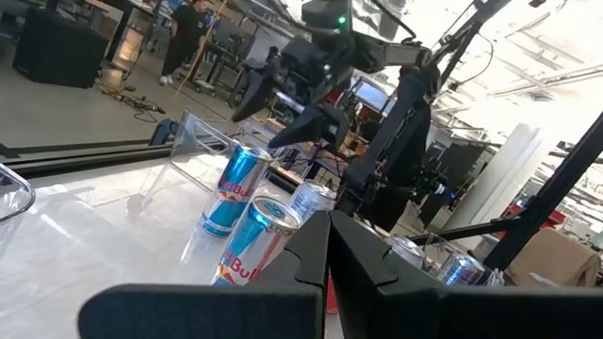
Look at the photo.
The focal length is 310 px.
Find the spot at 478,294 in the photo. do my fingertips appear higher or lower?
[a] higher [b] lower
a
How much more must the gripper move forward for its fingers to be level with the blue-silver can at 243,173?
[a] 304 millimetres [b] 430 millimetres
a
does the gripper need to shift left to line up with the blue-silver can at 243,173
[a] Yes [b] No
a
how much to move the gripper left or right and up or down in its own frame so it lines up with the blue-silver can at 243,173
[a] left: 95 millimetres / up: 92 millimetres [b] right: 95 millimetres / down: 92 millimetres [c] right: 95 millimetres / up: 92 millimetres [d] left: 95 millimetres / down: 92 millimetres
d
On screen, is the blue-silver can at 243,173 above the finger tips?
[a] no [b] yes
b
